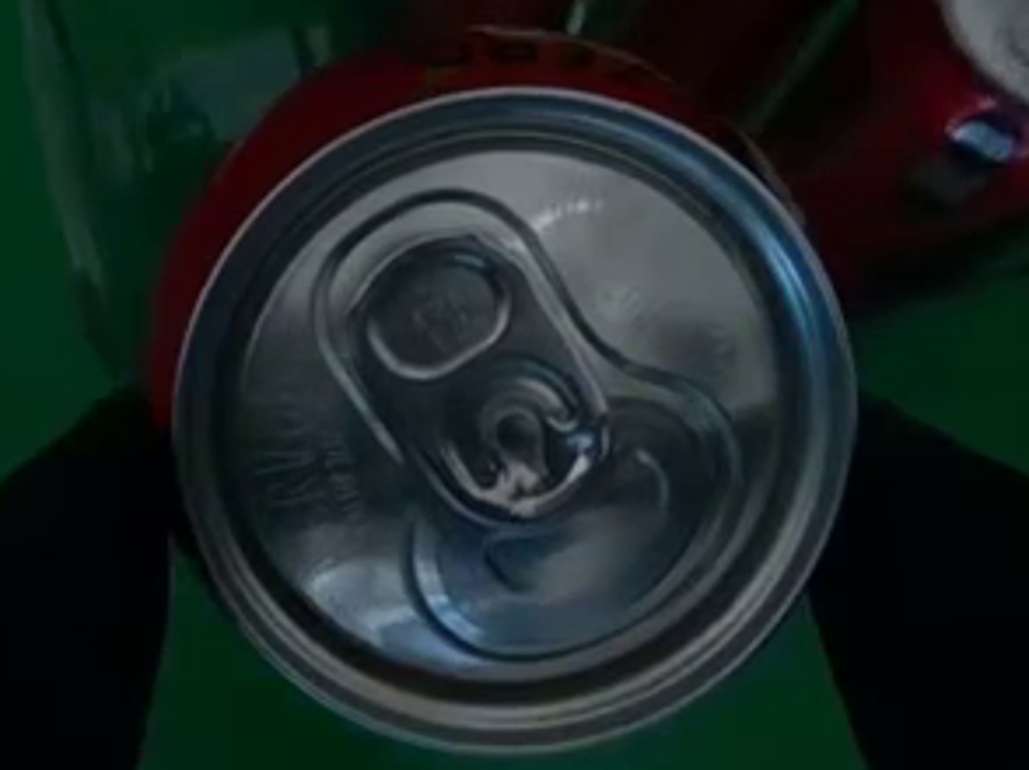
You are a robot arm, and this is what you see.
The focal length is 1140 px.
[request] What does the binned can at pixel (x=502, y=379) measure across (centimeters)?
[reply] 5.3 centimeters.
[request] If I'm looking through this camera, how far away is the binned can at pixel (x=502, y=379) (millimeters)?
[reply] 89 millimeters.
